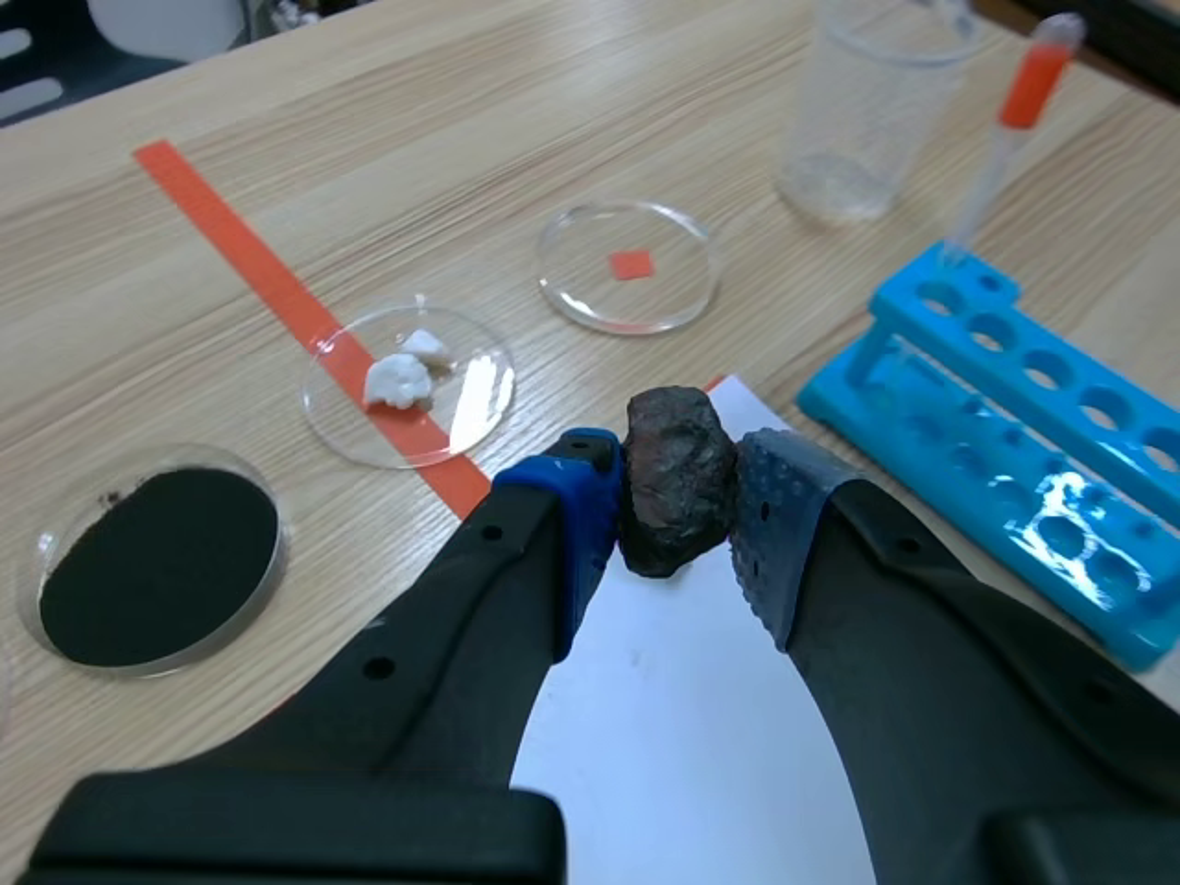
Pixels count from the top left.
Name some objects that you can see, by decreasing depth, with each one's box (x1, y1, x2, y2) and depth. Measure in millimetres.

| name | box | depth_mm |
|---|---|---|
| black chair | [0, 0, 183, 125] | 811 |
| orange square | [608, 251, 655, 282] | 361 |
| clear petri dish | [538, 201, 721, 336] | 360 |
| clear plastic cup | [778, 0, 977, 223] | 322 |
| white chunk | [400, 330, 454, 369] | 311 |
| clear petri dish | [302, 297, 514, 468] | 310 |
| blue test tube rack | [798, 243, 1180, 671] | 299 |
| white chunk | [363, 354, 433, 409] | 297 |
| orange tape strip | [135, 142, 490, 518] | 289 |
| black powder | [39, 468, 280, 667] | 259 |
| white paper | [513, 378, 874, 885] | 242 |
| orange tape strip | [999, 46, 1073, 129] | 204 |
| test tube | [940, 13, 1086, 267] | 198 |

